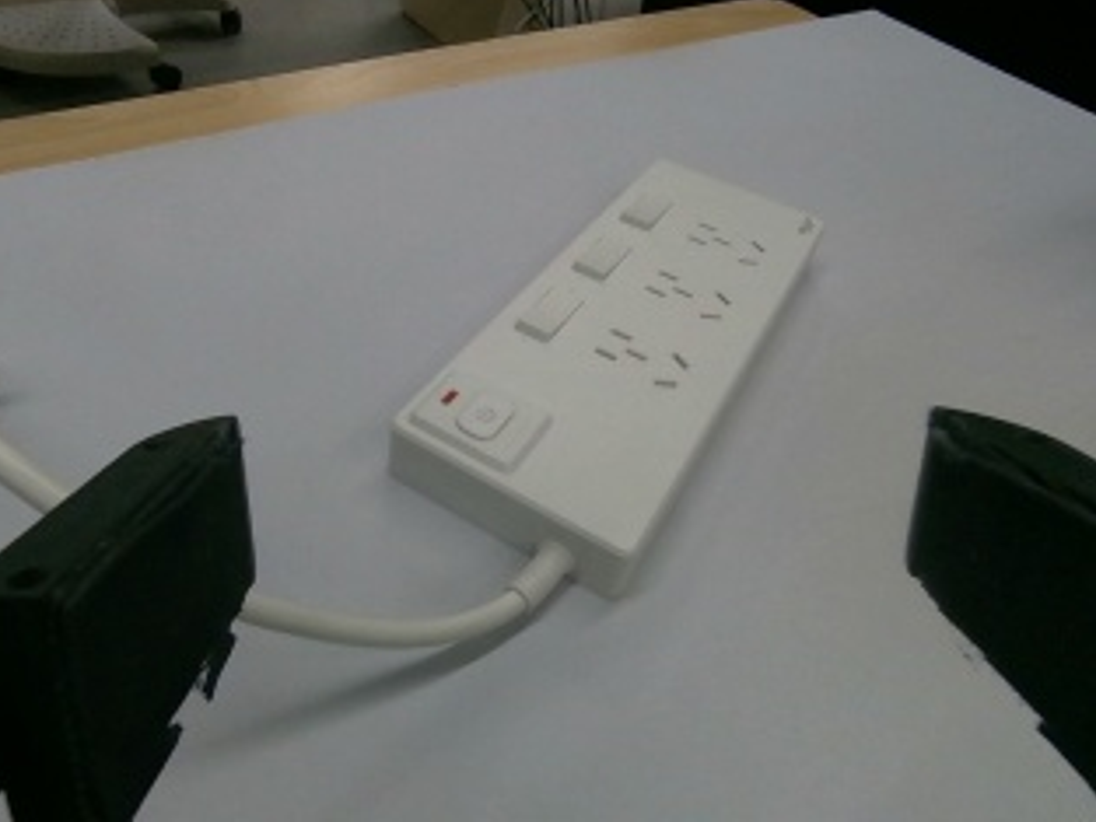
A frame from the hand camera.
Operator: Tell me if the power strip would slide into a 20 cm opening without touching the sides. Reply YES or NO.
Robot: YES
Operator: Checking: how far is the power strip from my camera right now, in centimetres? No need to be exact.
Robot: approximately 24 cm
